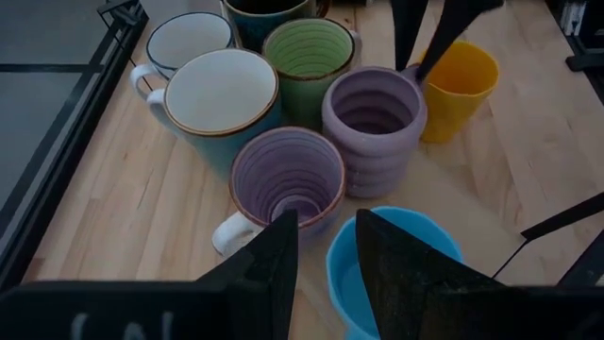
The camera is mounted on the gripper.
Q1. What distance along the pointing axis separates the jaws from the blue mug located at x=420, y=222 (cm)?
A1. About 8.8 centimeters.

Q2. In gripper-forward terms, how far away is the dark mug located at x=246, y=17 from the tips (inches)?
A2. The dark mug located at x=246, y=17: 9.5 inches.

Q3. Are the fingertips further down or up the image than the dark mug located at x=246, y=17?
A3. The fingertips are further down in the image.

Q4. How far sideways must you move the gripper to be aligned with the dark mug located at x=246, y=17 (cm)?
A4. Roughly 6.8 centimeters left.

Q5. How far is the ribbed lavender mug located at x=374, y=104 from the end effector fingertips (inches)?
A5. 7.9 inches away.

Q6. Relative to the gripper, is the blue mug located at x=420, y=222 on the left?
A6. no

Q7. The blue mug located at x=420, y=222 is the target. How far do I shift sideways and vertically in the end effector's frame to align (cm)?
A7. You'd move 6.9 centimeters right and 4.7 centimeters down.

